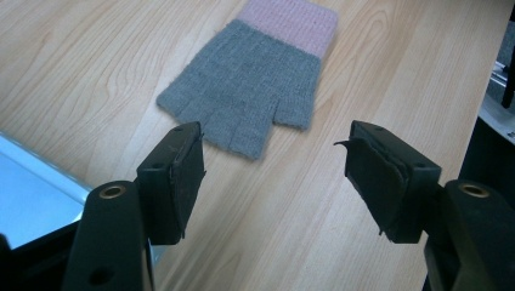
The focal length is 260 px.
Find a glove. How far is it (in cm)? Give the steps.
Pixel: (243, 87)
Edge pixels: (219, 33), (310, 117)
Span in the image = √((310 − 219)² + (117 − 33)²) = 124 px
Actual span ≈ 10.4 cm
Depth = focal length × actual span ÷ span in the image = 260 × 10.4 ÷ 124 = 21.8 cm
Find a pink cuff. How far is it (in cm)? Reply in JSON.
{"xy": [295, 21], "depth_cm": 22.7}
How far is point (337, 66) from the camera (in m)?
0.237
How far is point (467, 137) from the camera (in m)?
0.227
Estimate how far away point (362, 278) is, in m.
0.185
